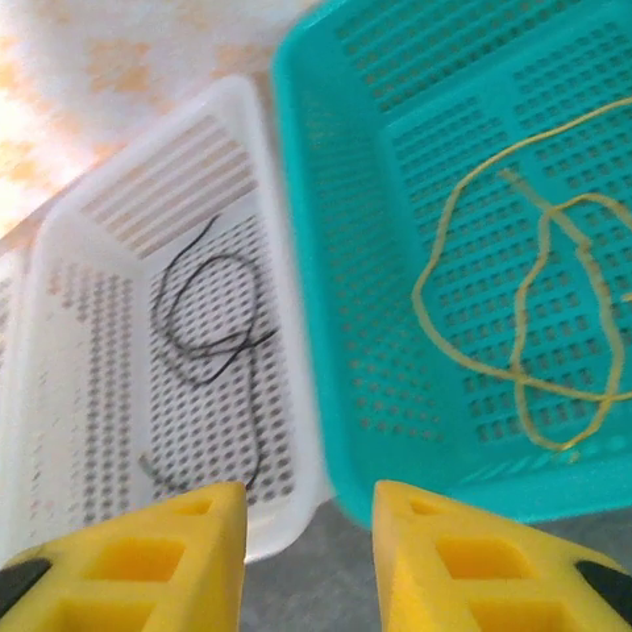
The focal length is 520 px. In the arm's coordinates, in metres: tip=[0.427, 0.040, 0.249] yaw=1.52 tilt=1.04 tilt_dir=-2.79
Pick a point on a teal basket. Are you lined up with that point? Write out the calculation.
Teal basket: pixel (302, 263)
Going straight down, the gripper lands at: (558, 545)
Offset right in the picture ~ -0.084 m
Offset up in the picture ~ 0.141 m
Picture right, in the arm's axes = (cos(yaw), sin(yaw)) = (cos(1.52), sin(1.52)) = (0.051, 0.999)
Picture up, in the arm's axes = (-sin(yaw), cos(yaw)) = (-0.999, 0.051)
Move = offset right * picture right + offset up * picture up = -0.084 * (0.051, 0.999) + 0.141 * (-0.999, 0.051) = (-0.145, -0.077) m
New position = tip + move = (0.427, 0.040) + (-0.145, -0.077) = (0.282, -0.037) m
Length of the move = sqrt((-0.145)**2 + (-0.077)**2) = 0.164 m
Lined up (within 0.02 m)? 0.164 >= 0.02, so no
